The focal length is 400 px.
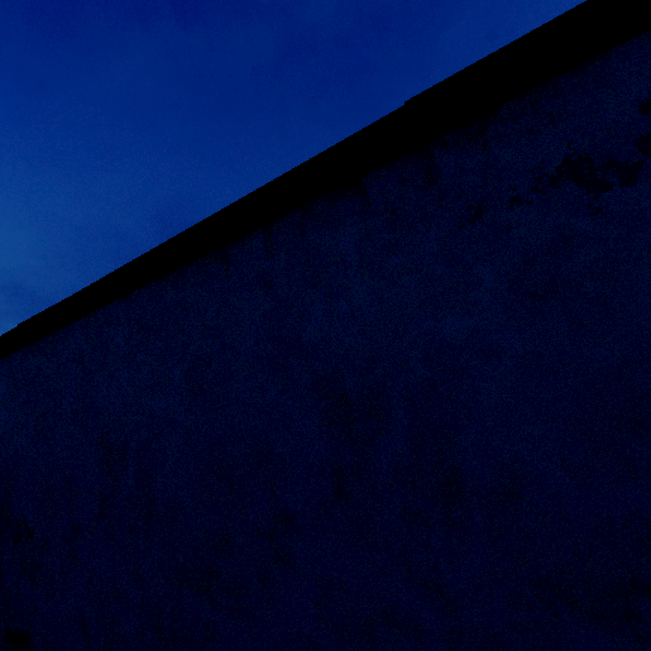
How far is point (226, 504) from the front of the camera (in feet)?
9.44

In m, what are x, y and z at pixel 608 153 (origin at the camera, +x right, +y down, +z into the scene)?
(1.39, -0.84, 2.16)

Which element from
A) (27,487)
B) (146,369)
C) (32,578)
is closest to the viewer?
(146,369)

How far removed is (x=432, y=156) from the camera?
260cm

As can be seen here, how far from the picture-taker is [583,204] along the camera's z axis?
217 cm

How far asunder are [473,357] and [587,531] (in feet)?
3.07

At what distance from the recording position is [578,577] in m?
1.88

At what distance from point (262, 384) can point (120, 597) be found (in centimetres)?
231

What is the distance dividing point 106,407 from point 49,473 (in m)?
1.17

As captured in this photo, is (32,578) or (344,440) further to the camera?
(32,578)

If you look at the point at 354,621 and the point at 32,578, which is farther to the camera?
the point at 32,578

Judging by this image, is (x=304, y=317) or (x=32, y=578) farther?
(x=32, y=578)

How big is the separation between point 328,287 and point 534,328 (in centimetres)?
126

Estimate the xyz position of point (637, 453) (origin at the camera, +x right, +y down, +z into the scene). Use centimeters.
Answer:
(137, 57, 188)

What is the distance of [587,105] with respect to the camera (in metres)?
2.25

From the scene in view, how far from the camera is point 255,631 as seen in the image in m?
2.58

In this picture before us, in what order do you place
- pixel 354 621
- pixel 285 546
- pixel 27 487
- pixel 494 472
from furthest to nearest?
pixel 27 487 > pixel 285 546 > pixel 354 621 > pixel 494 472

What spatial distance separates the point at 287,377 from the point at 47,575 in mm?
3485

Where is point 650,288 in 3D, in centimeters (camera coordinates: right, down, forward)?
(147, -16, 197)

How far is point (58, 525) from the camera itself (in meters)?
3.83

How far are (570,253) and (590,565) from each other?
57.7 inches

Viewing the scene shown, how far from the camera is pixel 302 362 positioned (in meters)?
2.79

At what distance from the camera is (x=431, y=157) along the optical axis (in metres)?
2.61
